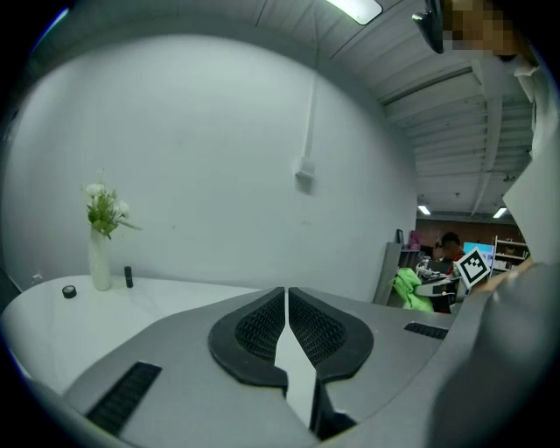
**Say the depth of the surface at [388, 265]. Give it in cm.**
about 99.1 cm

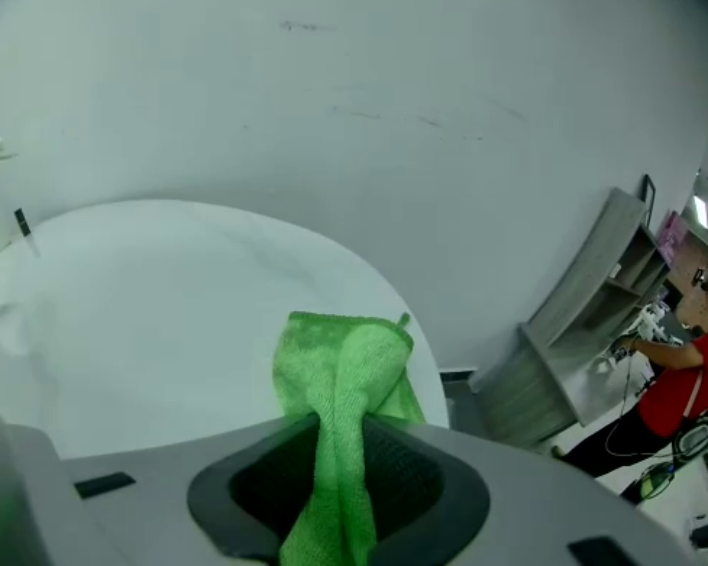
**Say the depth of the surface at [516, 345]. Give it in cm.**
about 83.5 cm

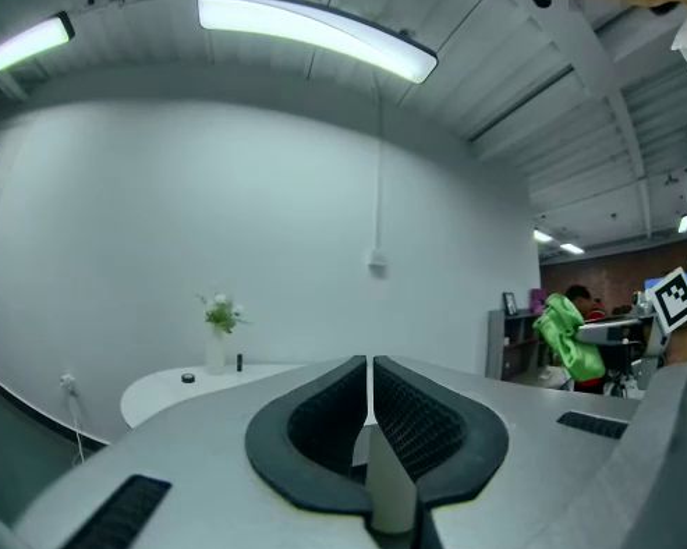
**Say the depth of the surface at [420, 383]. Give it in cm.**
about 7.7 cm

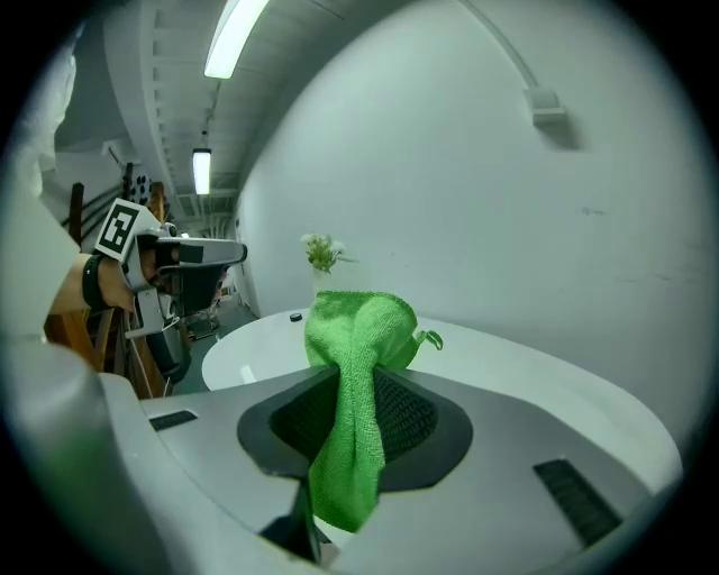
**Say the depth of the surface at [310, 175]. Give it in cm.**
about 82.6 cm

